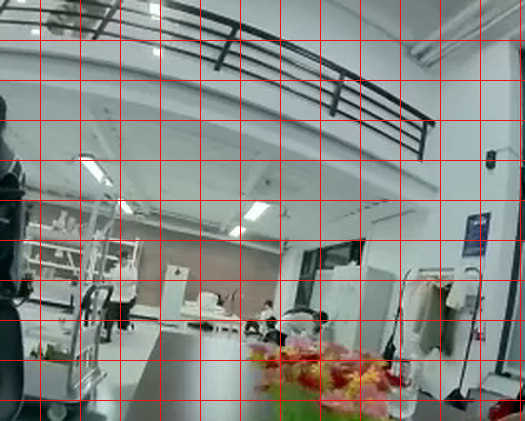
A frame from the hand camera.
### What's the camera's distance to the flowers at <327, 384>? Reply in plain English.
Depth: 0.24 meters.

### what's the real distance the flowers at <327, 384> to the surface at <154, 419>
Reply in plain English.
Close to 0.33 meters.

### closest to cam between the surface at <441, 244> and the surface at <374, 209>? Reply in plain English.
Looks like the surface at <441, 244>.

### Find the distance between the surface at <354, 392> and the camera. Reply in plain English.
I'd say 0.21 meters.

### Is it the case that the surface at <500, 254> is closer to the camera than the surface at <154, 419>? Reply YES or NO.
NO

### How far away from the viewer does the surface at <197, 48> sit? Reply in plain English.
The camera is 3.24 meters from the surface at <197, 48>.

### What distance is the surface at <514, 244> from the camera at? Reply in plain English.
Maybe 2.21 meters.

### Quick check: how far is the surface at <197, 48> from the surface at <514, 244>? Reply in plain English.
Approximately 3.77 meters.

